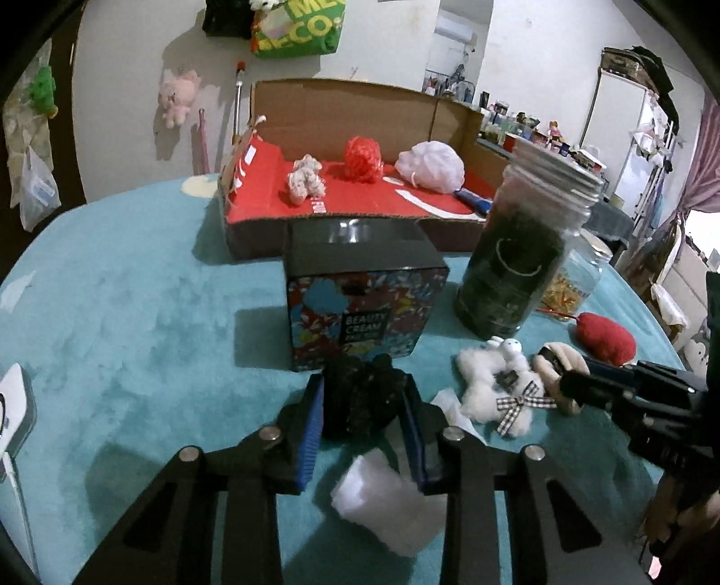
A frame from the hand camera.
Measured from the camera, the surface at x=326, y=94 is 300 mm away.
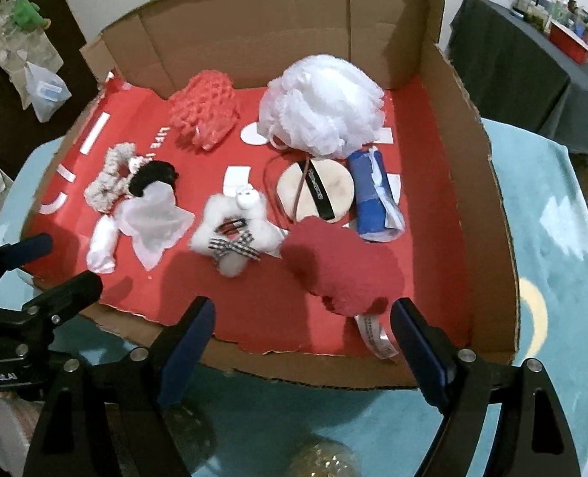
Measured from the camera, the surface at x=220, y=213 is 173 mm away.
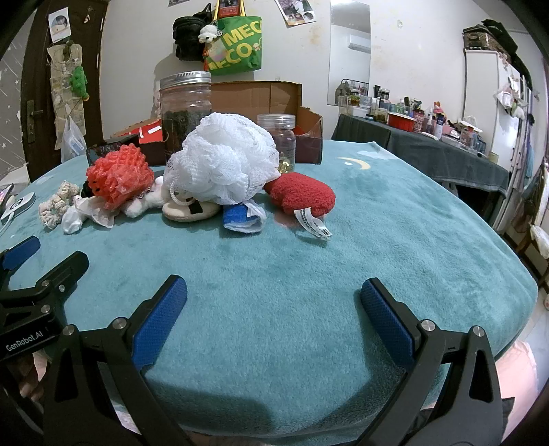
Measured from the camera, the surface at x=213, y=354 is 75 mm away.
